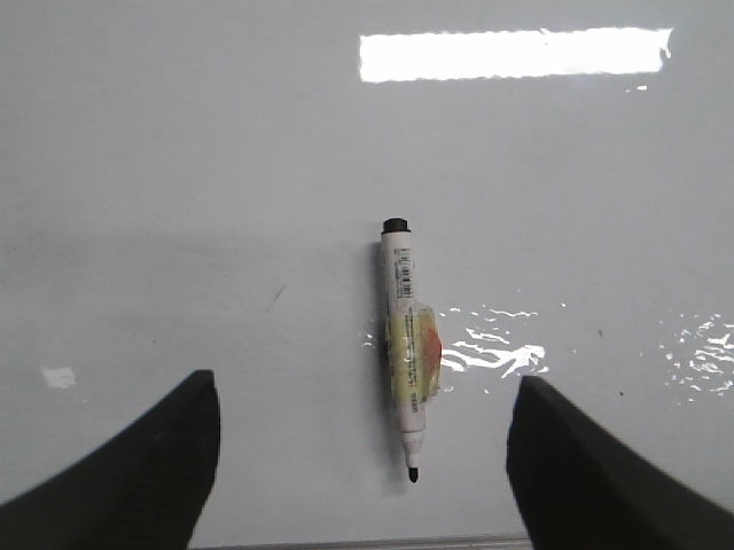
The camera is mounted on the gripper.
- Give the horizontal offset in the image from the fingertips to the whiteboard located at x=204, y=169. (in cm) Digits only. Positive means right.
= -8.6
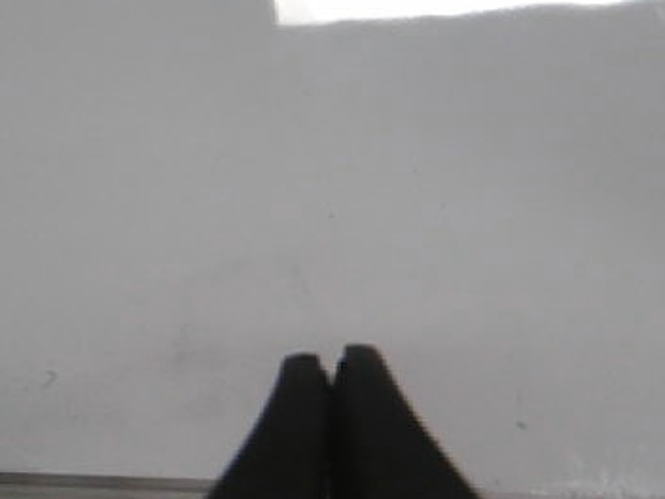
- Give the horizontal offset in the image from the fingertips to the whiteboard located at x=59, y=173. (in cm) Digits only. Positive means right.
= -8.1
